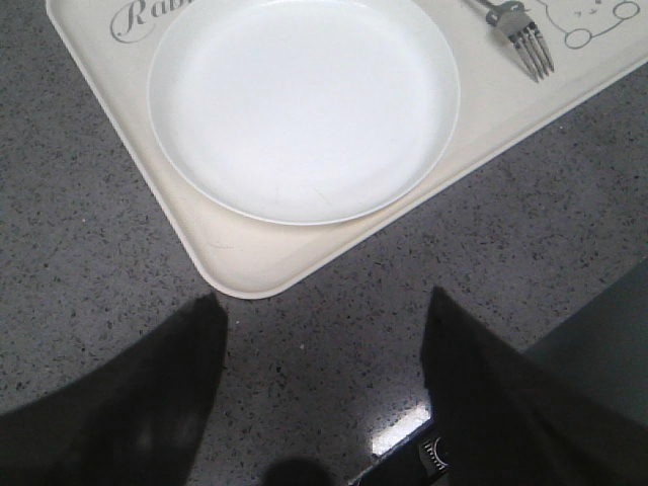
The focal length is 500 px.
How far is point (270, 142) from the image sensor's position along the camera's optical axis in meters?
0.302

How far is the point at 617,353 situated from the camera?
0.855 ft

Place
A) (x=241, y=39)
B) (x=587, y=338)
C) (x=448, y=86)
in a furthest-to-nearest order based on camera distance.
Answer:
(x=241, y=39) > (x=448, y=86) > (x=587, y=338)

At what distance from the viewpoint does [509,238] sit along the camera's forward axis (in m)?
0.284

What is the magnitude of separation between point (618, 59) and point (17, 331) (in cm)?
39.7

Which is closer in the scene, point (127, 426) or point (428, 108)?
point (127, 426)

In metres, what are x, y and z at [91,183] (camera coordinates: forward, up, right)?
(0.292, 0.021, -0.136)

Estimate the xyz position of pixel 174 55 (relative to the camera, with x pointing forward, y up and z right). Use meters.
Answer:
(0.311, 0.103, -0.094)

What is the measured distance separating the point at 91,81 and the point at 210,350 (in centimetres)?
25.8

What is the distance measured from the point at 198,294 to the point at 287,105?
12.8 cm

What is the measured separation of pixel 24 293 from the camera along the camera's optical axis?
267mm

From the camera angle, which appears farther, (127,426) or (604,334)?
(604,334)

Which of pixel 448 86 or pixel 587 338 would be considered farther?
pixel 448 86

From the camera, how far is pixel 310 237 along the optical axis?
0.280 m

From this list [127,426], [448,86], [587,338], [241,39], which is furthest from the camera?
[241,39]

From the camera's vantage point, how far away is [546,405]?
0.245ft

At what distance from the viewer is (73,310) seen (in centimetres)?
26.4

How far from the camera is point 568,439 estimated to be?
0.218ft

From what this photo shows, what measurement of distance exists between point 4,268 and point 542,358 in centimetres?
29.0

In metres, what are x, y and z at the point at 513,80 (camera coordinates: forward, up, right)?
(0.324, 0.091, 0.123)

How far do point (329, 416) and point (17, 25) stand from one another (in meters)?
0.322

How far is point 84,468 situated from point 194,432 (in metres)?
0.036

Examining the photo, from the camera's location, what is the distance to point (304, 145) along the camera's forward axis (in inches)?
11.87
